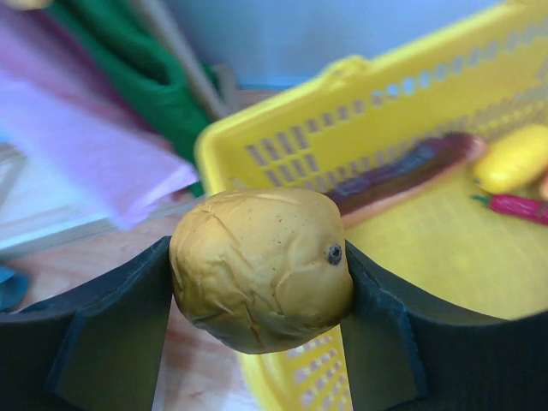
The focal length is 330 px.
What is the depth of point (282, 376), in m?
0.216
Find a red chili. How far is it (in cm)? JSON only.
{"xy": [514, 207], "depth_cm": 40.7}
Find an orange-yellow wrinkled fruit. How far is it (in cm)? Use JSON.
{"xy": [258, 265], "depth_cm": 10.3}
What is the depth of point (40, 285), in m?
0.578
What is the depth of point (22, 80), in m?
0.202
